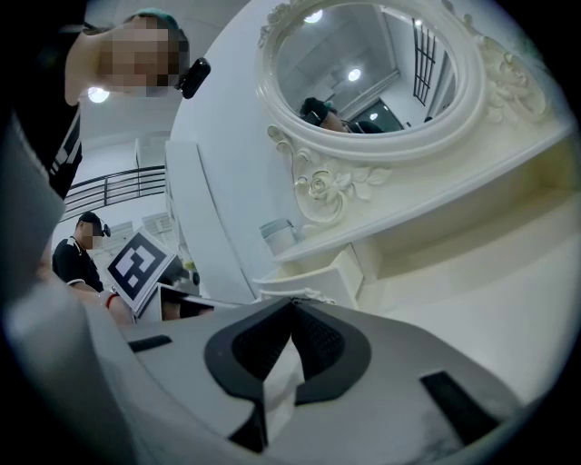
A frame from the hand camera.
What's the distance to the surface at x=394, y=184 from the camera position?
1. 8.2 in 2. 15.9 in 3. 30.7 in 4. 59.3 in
1.
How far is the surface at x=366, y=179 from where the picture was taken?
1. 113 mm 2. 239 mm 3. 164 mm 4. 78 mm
2.
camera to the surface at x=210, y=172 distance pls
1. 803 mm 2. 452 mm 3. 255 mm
1.
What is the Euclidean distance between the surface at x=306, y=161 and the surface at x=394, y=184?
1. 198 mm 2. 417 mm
1.
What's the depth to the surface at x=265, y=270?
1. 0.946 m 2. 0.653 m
2.
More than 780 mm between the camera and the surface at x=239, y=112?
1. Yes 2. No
2.
